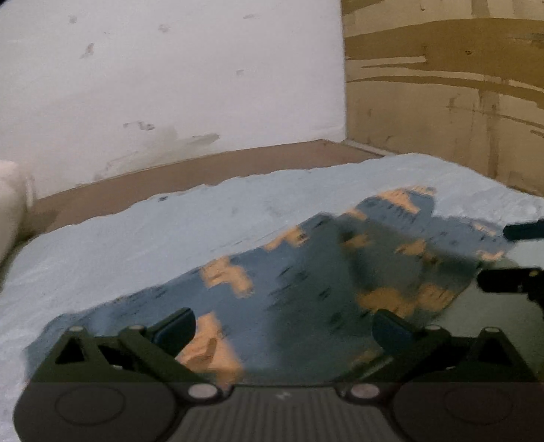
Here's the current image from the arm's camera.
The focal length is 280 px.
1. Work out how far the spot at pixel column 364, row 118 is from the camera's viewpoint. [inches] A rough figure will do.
Close to 53 in.
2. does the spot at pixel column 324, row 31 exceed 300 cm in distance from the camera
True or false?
false
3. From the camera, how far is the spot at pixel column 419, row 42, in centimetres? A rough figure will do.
Looks like 83 cm.
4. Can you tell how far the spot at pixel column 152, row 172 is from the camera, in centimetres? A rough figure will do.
About 114 cm from the camera.
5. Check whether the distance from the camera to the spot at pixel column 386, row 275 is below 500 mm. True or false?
true
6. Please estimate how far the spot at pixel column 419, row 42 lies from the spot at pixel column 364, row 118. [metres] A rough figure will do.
0.56 m or so.
